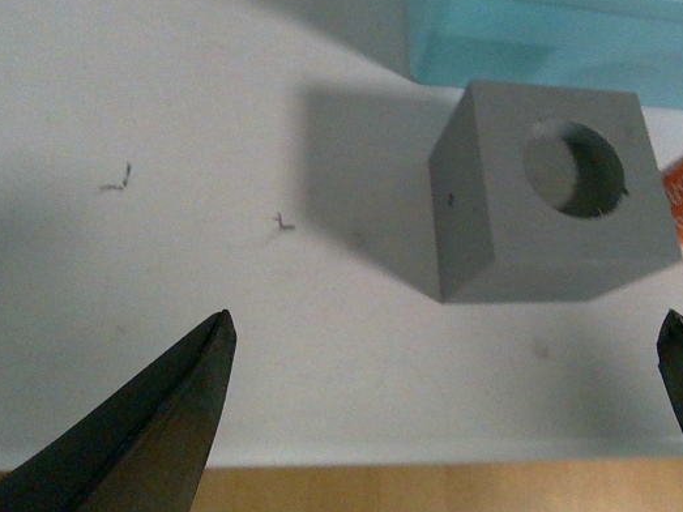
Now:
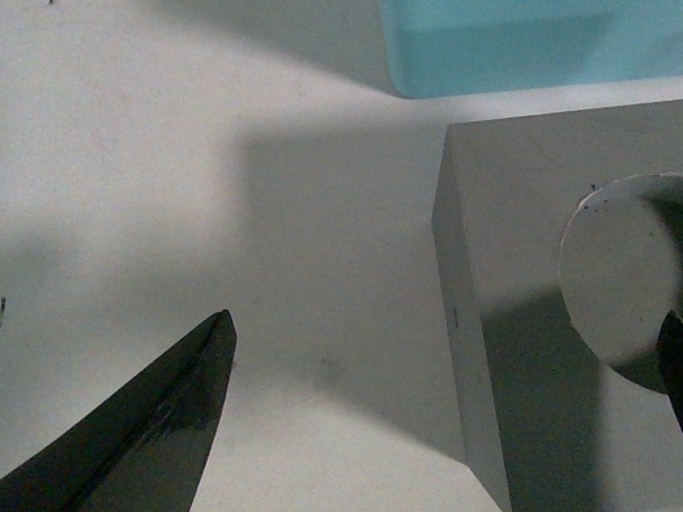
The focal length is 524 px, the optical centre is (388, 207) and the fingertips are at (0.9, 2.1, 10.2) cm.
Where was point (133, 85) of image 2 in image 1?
[228, 40]
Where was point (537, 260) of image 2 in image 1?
[512, 149]
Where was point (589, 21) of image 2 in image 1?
[542, 50]
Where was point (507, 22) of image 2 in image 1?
[497, 41]
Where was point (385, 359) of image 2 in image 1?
[393, 237]
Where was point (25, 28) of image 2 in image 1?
out of view
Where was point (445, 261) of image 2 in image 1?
[444, 172]
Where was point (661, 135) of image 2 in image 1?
[575, 102]
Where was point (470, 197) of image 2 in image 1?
[481, 115]
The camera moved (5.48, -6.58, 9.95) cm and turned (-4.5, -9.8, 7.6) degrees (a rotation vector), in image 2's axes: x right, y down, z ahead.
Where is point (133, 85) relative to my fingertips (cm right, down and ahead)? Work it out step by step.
Same point in image 1: (228, 40)
Lens distortion: small
With the camera's turn undone = (228, 40) rotated by (4.5, 9.8, -7.6) degrees = (296, 18)
Parallax in x = 296 - 133 = 163 px
Pixels from centre = 296 - 388 = -92 px
Depth = (focal length * move right - pixels from centre * move ahead) / parallax = (524 * 5.48 - (-92) * 9.95) / 163 = (2871.52 - (-915.4)) / 163 = 3786.92 / 163 = 23.2 cm
Right of the camera = (x - centre x) * depth / focal length = (133 - 388) * 23.2 / 524 = -11.3 cm
Down from the camera = (y - centre y) * depth / focal length = (85 - 207) * 23.2 / 524 = -5.4 cm
From the fingertips = (right, down, depth) - fingertips = (-11.3, -5.4, 23.2) - (0.9, 2.1, 10.2) = (-12.2, -7.5, 13.0) cm
Would the fingertips close on that exact spot? no
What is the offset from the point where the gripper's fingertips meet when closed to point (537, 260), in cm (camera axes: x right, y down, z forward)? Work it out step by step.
Same point in image 1: (512, 149)
Lens distortion: small
With the camera's turn undone = (512, 149) rotated by (4.5, 9.8, -7.6) degrees = (601, 79)
Parallax in y = 79 - 260 = -181 px
Pixels from centre = 79 - 207 = -128 px
Depth = (focal length * move down - pixels from centre * move ahead) / parallax = (524 * (-6.58) - (-128) * 9.95) / (-181) = (-3447.92 - (-1273.6)) / (-181) = -2174.32 / (-181) = 12.0 cm
Right of the camera = (x - centre x) * depth / focal length = (537 - 388) * 12.0 / 524 = 3.4 cm
Down from the camera = (y - centre y) * depth / focal length = (260 - 207) * 12.0 / 524 = 1.2 cm
From the fingertips = (right, down, depth) - fingertips = (3.4, 1.2, 12.0) - (0.9, 2.1, 10.2) = (2.5, -0.9, 1.8) cm
Would the fingertips close on that exact spot? no
